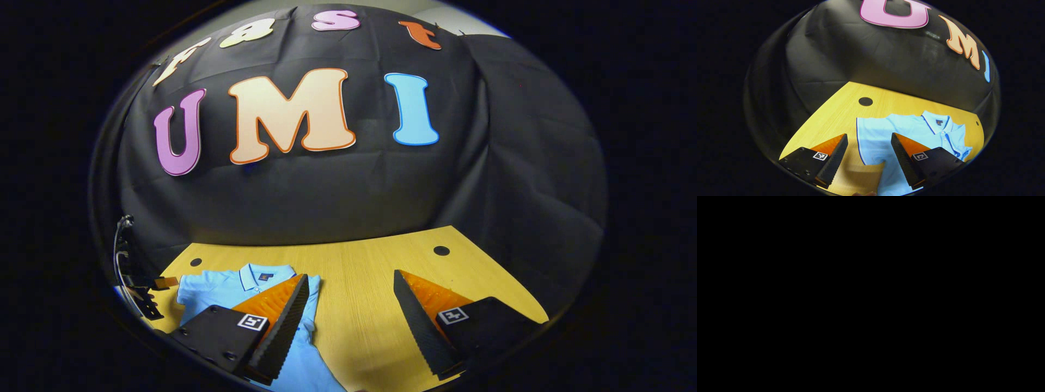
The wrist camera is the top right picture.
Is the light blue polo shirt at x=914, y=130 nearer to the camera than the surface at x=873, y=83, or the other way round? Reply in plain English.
Looking at the surface at x=873, y=83 and the light blue polo shirt at x=914, y=130, what sits nearer the lens is the light blue polo shirt at x=914, y=130.

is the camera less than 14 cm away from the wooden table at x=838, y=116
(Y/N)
N

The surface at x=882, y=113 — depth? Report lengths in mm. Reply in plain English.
From the lens, the surface at x=882, y=113 is about 272 mm away.

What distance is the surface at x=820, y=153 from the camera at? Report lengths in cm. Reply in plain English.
The depth of the surface at x=820, y=153 is 6.7 cm.

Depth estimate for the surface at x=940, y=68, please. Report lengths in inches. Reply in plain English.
The surface at x=940, y=68 lies at roughly 10.3 in from the camera.

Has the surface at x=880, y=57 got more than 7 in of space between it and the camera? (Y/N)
Y

